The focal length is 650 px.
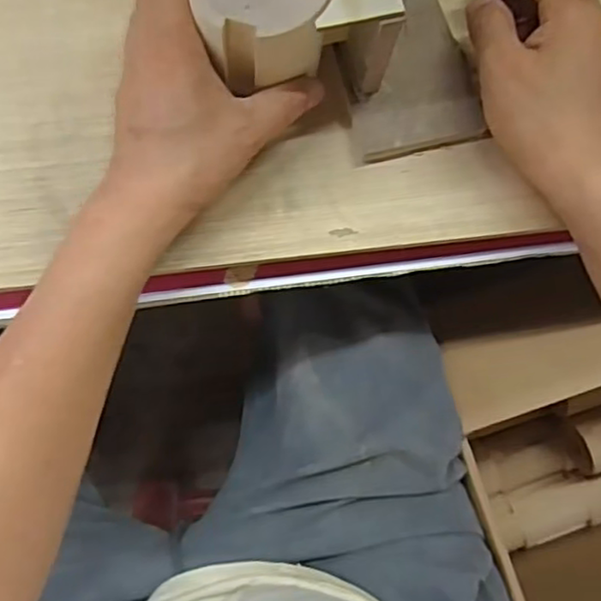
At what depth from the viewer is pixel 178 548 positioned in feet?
1.717

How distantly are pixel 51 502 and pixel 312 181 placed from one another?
9.57 inches

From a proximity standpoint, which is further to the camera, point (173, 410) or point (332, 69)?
point (173, 410)

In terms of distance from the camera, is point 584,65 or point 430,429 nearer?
point 584,65

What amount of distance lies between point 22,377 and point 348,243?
0.213m

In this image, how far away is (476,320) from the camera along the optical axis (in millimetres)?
648

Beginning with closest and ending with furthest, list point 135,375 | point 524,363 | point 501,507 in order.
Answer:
point 524,363 < point 501,507 < point 135,375

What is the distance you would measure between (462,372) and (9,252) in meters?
0.406

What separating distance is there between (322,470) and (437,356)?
135 millimetres

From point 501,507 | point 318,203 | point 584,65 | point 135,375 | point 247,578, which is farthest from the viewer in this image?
point 135,375

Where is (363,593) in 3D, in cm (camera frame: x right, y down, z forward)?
(4.4, 20.9, 48.3)

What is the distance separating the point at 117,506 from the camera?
1033mm

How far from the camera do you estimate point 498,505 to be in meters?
0.953

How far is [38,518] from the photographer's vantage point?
12.01 inches

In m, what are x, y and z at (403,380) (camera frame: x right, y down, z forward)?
(0.081, 0.063, 0.533)

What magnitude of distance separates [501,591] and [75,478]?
14.17 inches

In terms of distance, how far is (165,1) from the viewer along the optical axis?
1.135 ft

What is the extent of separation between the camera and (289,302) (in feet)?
1.996

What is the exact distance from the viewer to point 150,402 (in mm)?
1076

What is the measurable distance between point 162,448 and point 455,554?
679 millimetres

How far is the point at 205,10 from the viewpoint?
33.4 centimetres

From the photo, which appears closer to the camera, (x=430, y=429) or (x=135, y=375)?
(x=430, y=429)

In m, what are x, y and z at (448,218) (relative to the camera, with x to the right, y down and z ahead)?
(0.093, -0.053, 0.420)
